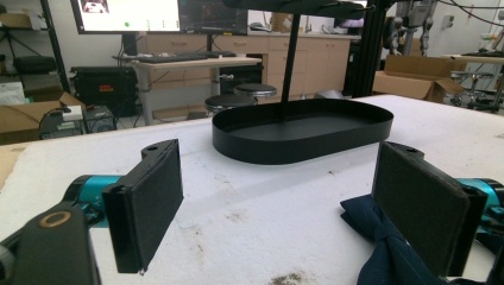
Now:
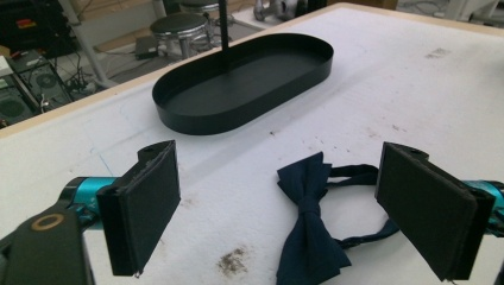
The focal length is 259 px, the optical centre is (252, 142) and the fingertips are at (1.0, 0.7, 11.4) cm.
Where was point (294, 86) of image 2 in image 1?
[351, 137]
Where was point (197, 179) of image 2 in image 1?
[247, 198]
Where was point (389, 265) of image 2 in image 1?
out of view
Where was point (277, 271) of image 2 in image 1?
out of view
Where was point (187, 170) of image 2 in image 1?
[236, 188]
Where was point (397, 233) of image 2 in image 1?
out of view
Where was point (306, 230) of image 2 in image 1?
[390, 257]
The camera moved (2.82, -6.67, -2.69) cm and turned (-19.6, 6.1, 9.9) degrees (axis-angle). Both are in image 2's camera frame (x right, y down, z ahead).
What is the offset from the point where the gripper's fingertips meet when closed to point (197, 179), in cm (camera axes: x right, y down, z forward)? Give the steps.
In image 1: (247, 198)
Lens distortion: small
Corrected for the turn = (247, 198) rotated by (19.6, -6.1, -9.9) degrees = (221, 111)
Disparity in y = 111 − 179 = -68 px
Pixels from centre = 111 − 142 = -31 px
Depth = (focal length × move down − pixels from centre × move ahead) ÷ disparity = (259 × (-6.67) − (-31) × (-2.69)) ÷ (-68) = (-1727.53 − 83.39) ÷ (-68) = -1810.92 ÷ (-68) = 26.6 cm
Right of the camera = (x − centre x) × depth ÷ focal length = (197 − 252) × 26.6 ÷ 259 = -5.6 cm
Down from the camera = (y − centre y) × depth ÷ focal length = (179 − 142) × 26.6 ÷ 259 = 3.8 cm
Offset = (right, down, depth) − fingertips = (-5.6, 3.8, 26.6) − (1.0, 0.7, 11.4) = (-6.6, 3.1, 15.2) cm
Between the fingers? no
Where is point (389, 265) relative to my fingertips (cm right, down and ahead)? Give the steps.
In image 1: out of view, so can't triangulate
Depth ≈ 19.0 cm
Right of the camera ≈ 10.2 cm
Down from the camera ≈ 9.1 cm
Offset = (right, down, depth) − fingertips = (10.2, 9.1, 19.0) − (1.0, 0.7, 11.4) = (9.2, 8.4, 7.6) cm
Between the fingers? no
